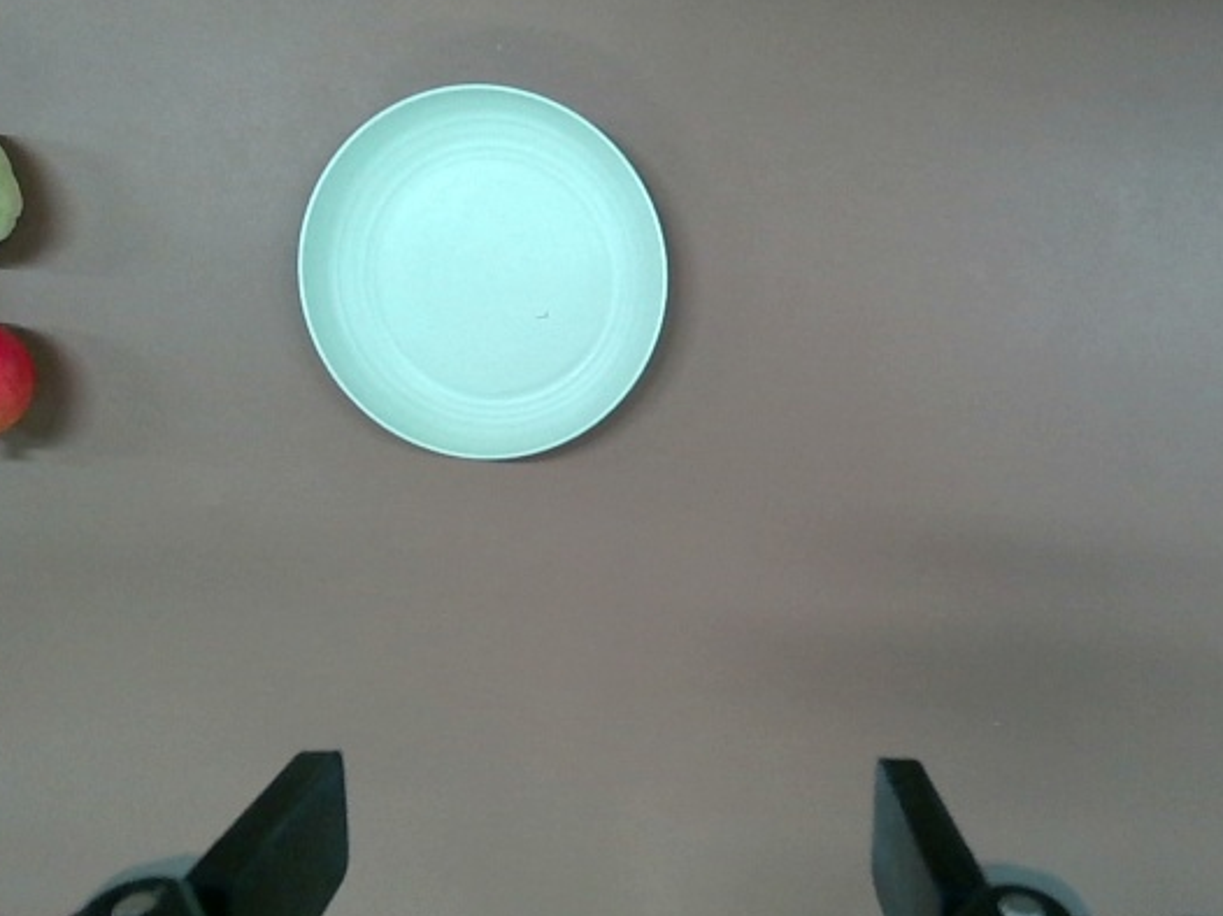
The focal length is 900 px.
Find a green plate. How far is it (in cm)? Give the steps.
Position in the image: (484, 268)
Edges: (483, 84), (483, 459)
Size in pixels = 459 − 84 = 375 px
Physical size ≈ 22.6 cm
Distance = focal length × physical size ÷ size in pixels = 900 × 22.6 ÷ 375 = 54.2 cm
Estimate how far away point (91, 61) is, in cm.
55.1
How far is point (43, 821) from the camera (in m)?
0.63
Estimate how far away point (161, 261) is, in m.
0.57
